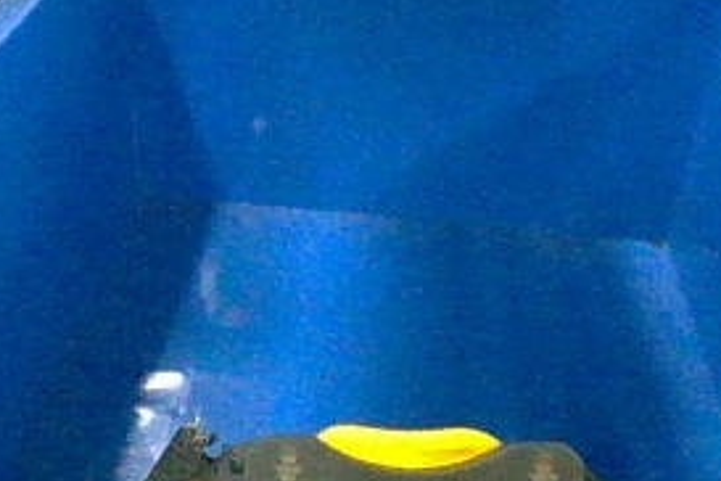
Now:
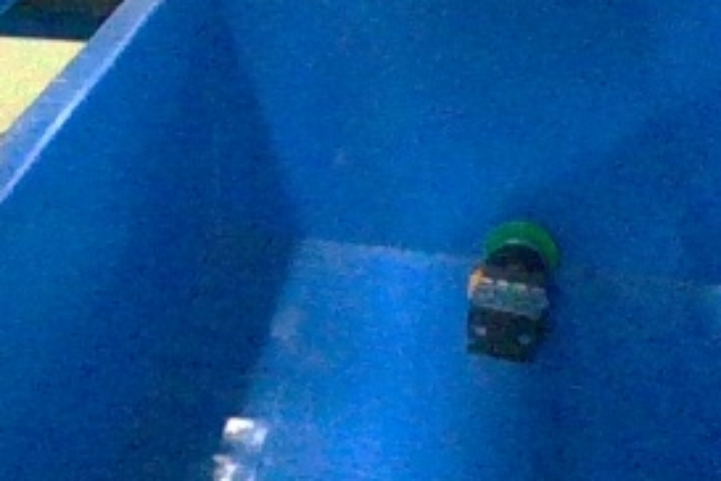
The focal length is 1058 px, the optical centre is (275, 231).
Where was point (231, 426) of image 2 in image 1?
[148, 380]
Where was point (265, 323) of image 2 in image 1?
[184, 283]
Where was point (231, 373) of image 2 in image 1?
[148, 330]
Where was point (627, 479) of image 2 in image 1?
[528, 422]
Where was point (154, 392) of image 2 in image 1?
[73, 350]
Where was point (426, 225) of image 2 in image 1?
[341, 188]
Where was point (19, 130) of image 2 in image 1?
out of view
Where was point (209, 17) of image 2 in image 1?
out of view
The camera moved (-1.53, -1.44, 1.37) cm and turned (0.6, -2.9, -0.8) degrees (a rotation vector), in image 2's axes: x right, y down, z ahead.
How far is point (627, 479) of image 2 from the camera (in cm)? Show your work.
Same point in image 1: (528, 422)
Lens distortion: small
Without the rotation = (528, 422) rotated by (-0.6, 2.9, 0.8) degrees = (583, 440)
Disparity in x = 583 - 627 = -44 px
Pixels from centre = 583 - 275 = 308 px
Depth = (focal length × move right - pixels from centre × move ahead) / disparity = (1058 × (-1.53) - 308 × 1.37) / (-44) = (-1618.74 - 421.96) / (-44) = -2040.7 / (-44) = 46.4 cm
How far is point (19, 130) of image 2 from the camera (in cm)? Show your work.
Same point in image 1: out of view, so can't triangulate
Estimated depth ≈ 36.8 cm
